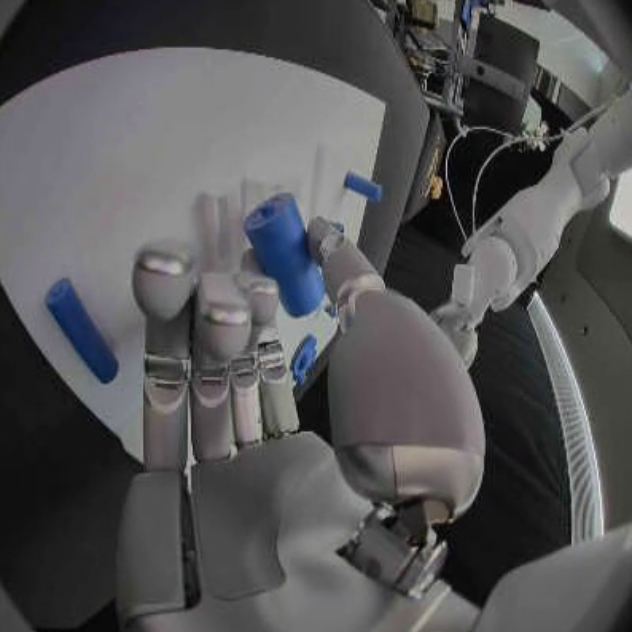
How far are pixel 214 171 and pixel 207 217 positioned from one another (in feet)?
0.076

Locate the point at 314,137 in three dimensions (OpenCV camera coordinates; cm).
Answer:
(0.1, -12.2, 15.8)

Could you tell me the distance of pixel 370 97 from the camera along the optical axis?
200 millimetres

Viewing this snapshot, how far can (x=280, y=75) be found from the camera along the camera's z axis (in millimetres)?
105

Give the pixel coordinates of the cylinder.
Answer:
(285,253)

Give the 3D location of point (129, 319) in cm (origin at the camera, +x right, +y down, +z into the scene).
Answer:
(-10.9, 0.2, 9.6)

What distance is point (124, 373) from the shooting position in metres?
0.104

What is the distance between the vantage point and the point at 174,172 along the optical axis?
85 mm

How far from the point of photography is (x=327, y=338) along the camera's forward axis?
1.496 feet

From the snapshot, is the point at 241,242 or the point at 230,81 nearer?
the point at 230,81

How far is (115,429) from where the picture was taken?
10.7 centimetres

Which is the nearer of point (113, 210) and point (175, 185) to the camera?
point (113, 210)

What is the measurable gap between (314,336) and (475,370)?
1291 mm

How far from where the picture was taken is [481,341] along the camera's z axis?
1330 mm

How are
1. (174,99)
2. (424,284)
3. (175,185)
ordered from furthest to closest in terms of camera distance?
(424,284) > (175,185) > (174,99)

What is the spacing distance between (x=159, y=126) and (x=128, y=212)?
3.7 cm

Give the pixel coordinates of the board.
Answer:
(113, 169)

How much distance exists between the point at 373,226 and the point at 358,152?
0.194 metres

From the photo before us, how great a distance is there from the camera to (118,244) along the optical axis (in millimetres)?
75
